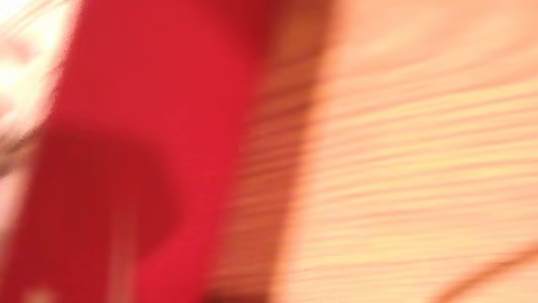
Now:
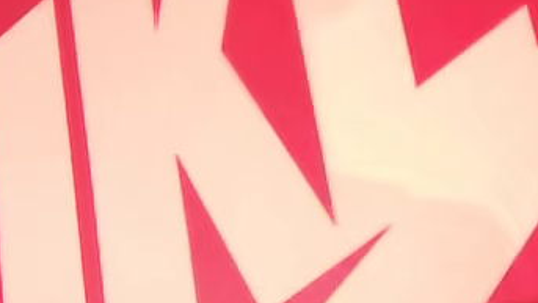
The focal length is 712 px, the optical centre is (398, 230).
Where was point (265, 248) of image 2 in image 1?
out of view
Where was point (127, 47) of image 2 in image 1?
out of view
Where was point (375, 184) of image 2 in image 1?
out of view
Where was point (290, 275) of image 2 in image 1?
out of view
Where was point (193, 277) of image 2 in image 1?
out of view
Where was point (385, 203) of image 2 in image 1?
out of view
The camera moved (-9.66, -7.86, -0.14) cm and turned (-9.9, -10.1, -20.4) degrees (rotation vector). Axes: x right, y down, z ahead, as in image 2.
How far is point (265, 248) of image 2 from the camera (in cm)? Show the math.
Same point in image 1: out of view, so can't triangulate
Estimated depth ≈ 15.2 cm
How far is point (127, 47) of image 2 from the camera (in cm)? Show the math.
Same point in image 1: out of view, so can't triangulate
Estimated depth ≈ 17.8 cm
